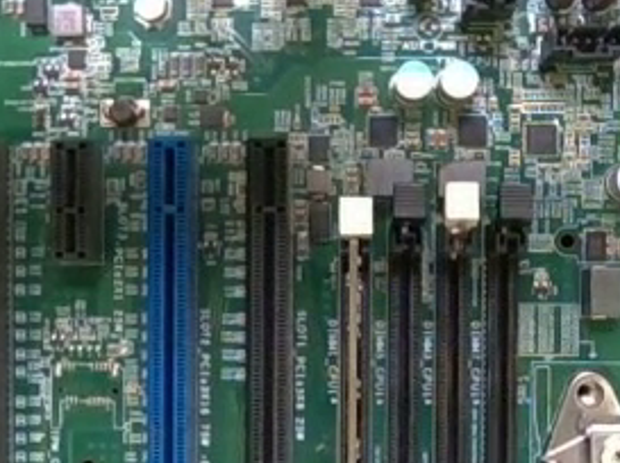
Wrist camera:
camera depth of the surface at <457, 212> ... 17.2 cm
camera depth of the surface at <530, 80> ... 19.3 cm
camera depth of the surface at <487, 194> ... 19.1 cm
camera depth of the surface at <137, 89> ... 19.5 cm
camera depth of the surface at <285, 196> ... 18.4 cm
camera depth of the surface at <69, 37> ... 19.6 cm
